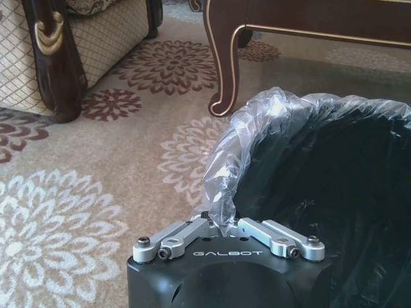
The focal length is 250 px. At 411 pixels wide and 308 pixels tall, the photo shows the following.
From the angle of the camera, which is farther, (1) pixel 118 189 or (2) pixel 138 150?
(2) pixel 138 150

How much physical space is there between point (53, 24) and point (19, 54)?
0.382 ft

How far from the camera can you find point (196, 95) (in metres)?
1.002

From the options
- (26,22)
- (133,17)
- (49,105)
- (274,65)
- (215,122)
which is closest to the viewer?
(26,22)

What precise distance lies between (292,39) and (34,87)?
140.9 cm

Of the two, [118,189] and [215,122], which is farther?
[215,122]

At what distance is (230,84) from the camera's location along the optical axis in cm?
82.0

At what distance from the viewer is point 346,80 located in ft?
3.866

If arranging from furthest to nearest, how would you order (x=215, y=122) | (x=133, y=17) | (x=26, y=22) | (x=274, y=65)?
(x=274, y=65), (x=133, y=17), (x=215, y=122), (x=26, y=22)

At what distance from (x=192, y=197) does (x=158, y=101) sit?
1.536 feet

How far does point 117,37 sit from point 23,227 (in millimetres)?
801

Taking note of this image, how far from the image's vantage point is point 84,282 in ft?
1.593

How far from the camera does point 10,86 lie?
690 mm

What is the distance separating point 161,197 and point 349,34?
64.0 centimetres

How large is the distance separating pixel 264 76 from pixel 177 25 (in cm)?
80.2

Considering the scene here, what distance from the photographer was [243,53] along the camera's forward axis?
133.7 cm

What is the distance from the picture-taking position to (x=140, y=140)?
0.797 metres

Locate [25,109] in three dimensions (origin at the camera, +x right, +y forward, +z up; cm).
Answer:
(-53.5, 73.8, 14.4)

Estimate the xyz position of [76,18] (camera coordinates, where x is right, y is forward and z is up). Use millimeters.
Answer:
(-405, 774, 431)

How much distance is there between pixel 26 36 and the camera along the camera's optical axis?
2.061 ft

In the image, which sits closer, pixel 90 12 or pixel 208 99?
pixel 90 12

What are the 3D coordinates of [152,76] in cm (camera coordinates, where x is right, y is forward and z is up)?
(-23.8, 110.1, 35.6)

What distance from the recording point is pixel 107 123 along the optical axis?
2.778ft
